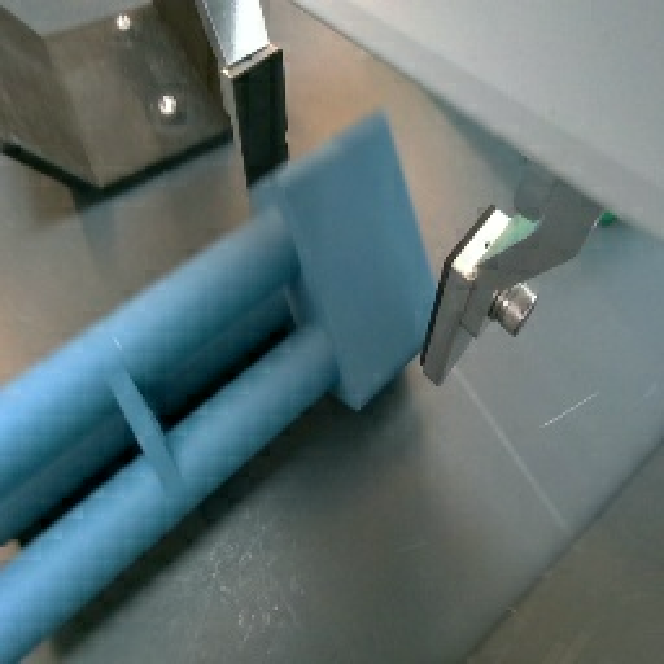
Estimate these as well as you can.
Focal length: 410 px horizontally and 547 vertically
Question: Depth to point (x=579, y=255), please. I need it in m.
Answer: 0.199 meters

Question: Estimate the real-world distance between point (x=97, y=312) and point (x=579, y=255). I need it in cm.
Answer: 22.6 centimeters

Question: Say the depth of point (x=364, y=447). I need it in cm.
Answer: 15.2 centimeters

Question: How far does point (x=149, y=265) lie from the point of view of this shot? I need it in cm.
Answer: 18.4 centimeters

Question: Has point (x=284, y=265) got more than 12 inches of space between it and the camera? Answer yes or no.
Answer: no

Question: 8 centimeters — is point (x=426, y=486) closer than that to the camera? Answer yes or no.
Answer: no

